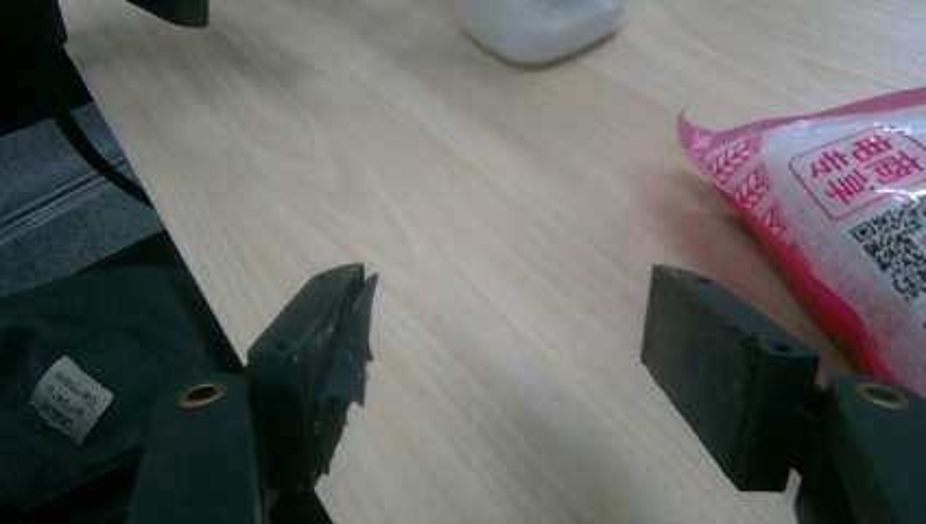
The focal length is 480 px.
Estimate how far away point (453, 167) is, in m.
0.196
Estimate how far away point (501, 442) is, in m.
0.133
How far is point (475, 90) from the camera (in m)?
0.223
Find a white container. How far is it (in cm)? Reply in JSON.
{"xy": [531, 31], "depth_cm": 21.3}
